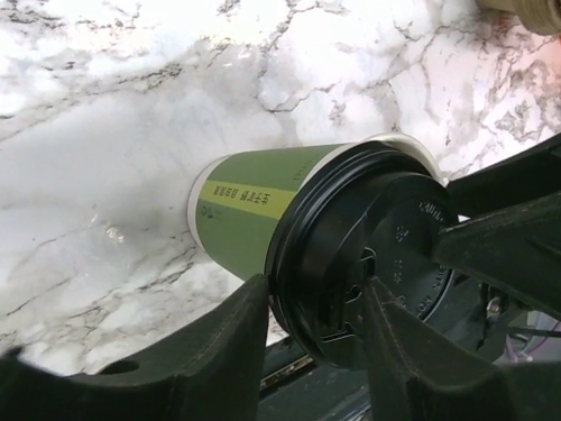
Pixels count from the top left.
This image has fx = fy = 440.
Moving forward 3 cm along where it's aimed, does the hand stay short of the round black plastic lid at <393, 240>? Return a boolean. False
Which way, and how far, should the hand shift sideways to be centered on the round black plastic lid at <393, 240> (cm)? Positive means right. 2.8
